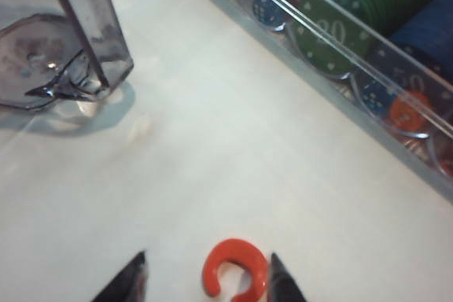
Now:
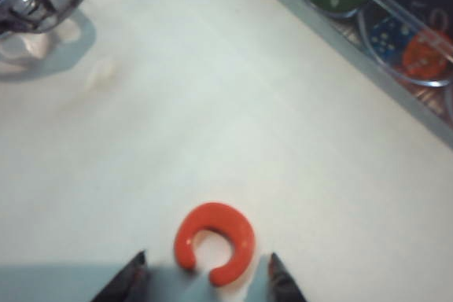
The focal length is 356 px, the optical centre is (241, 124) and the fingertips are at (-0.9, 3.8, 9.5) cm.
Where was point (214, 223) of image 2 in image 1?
[234, 256]
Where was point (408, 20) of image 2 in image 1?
[389, 85]
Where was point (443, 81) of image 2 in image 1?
[425, 134]
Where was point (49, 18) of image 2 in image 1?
[104, 91]
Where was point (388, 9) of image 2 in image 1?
[373, 75]
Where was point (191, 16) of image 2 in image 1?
[213, 79]
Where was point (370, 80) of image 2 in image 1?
[364, 131]
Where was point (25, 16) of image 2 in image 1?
[83, 88]
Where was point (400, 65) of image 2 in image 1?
[389, 119]
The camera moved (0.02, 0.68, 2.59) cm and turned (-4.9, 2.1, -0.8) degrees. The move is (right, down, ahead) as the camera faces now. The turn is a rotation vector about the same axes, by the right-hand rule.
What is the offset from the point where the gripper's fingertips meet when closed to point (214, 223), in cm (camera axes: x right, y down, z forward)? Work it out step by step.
In image 1: (234, 256)
Lens distortion: small
Without the rotation = (234, 256) rotated by (4.9, -2.1, 0.8) degrees = (220, 222)
Disparity in x = 220 - 214 = 6 px, too small to triangulate
Depth by eye ≈ 11.1 cm
Right of the camera = (x - centre x) × depth / focal length = (214 - 241) × 11.1 / 356 = -0.8 cm
Down from the camera = (y - centre y) × depth / focal length = (223 - 124) × 11.1 / 356 = 3.1 cm
Offset = (right, down, depth) - fingertips = (-0.8, 3.1, 11.1) - (-0.9, 3.8, 9.5) = (0.1, -0.7, 1.6) cm
Between the fingers? no
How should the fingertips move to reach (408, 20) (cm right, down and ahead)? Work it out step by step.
In image 1: (389, 85)
Lens distortion: small
Without the rotation = (389, 85) rotated by (4.9, -2.1, 0.8) degrees = (376, 57)
Disparity in y = 57 - 20 = 37 px
Pixels from centre = 57 - 124 = -67 px
Depth = (focal length × move down - pixels from centre × move ahead) / disparity = (356 × 0.68 - (-67) × 2.59) / 37 = (242.08 - (-173.53)) / 37 = 415.61 / 37 = 11.2 cm
Right of the camera = (x - centre x) × depth / focal length = (408 - 241) × 11.2 / 356 = 5.3 cm
Down from the camera = (y - centre y) × depth / focal length = (20 - 124) × 11.2 / 356 = -3.3 cm
Offset = (right, down, depth) - fingertips = (5.3, -3.3, 11.2) - (-0.9, 3.8, 9.5) = (6.2, -7.1, 1.7) cm
Between the fingers? no
